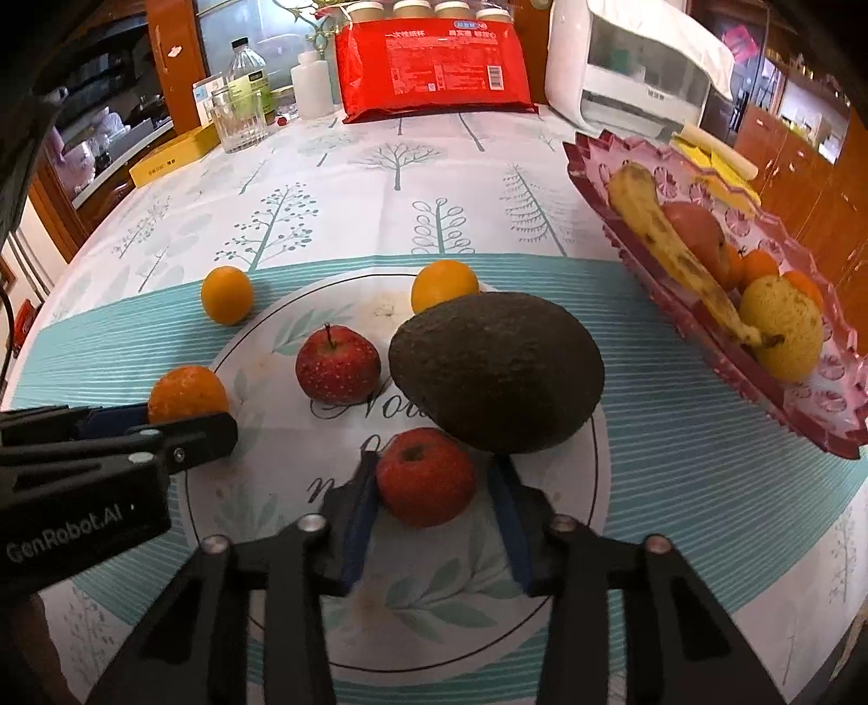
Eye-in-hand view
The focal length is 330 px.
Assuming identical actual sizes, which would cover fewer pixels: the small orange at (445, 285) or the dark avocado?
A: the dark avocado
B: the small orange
B

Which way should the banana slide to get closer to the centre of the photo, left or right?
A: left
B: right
A

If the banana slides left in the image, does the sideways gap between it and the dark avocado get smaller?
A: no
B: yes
B

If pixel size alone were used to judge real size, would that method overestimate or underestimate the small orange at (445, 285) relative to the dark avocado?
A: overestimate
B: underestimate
B

